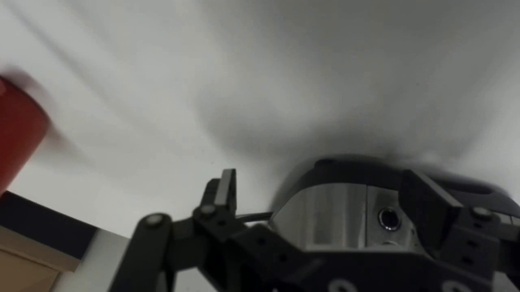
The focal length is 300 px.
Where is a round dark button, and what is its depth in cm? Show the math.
Position in the image: (388, 219)
Endpoints: (384, 209), (393, 230)
Size in the image = sqrt((393 - 384)^2 + (230 - 209)^2) = 23 px
Real size: about 1.1 cm
Distance = focal length * real size / size in the image = 300 * 1.1 / 23 = 14.3 cm
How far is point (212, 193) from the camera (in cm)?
13.3
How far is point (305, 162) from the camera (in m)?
0.195
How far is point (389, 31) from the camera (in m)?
0.114
